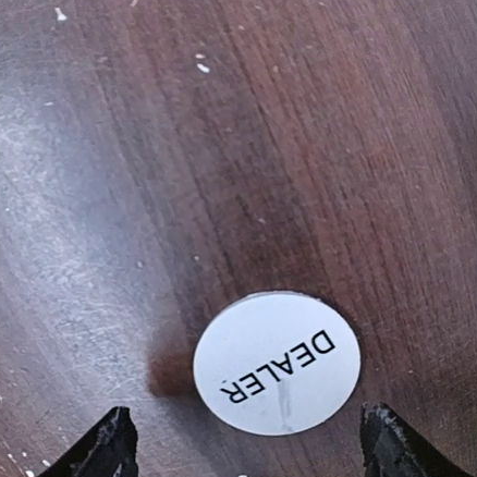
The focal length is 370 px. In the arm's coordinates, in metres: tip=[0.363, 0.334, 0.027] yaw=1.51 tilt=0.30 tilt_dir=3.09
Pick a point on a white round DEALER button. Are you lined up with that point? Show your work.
White round DEALER button: pixel (276, 363)
Where the gripper would land: (249, 406)
Gap right in the picture ≈ 0.007 m
Gap up in the picture ≈ 0.015 m
Picture right, in the arm's axes = (cos(yaw), sin(yaw)) = (cos(1.51), sin(1.51)) = (0.061, 0.998)
Picture up, in the arm's axes = (-sin(yaw), cos(yaw)) = (-0.998, 0.061)
Move = gap right · picture right + gap up · picture up = 0.007 · (0.061, 0.998) + 0.015 · (-0.998, 0.061) = (-0.015, 0.008) m
Goal = tip + move = (0.363, 0.334) + (-0.015, 0.008) = (0.348, 0.342) m
Length of the move = √((-0.015)² + 0.008²) = 0.017 m
Lined up (within 0.02 m)? 0.017 < 0.02, so yes
